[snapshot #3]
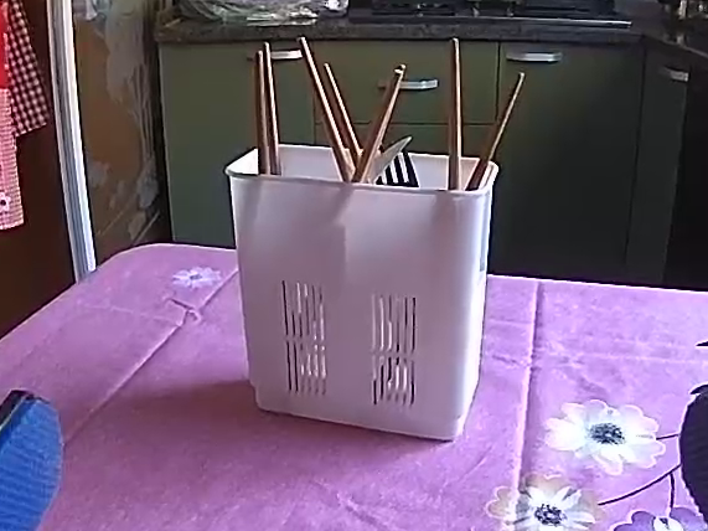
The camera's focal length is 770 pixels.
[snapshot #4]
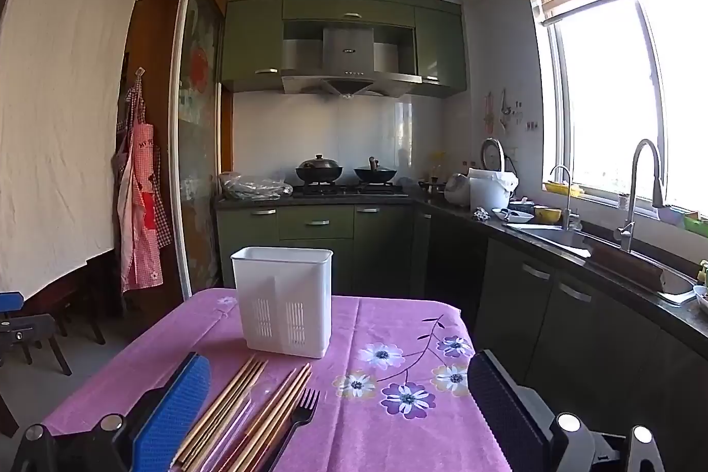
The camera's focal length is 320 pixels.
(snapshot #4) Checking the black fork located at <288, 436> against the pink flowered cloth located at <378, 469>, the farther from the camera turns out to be the black fork.
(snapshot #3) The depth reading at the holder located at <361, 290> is 414 mm.
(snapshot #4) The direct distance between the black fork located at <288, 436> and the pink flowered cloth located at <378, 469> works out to 108 mm.
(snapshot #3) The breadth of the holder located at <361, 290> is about 139 mm.
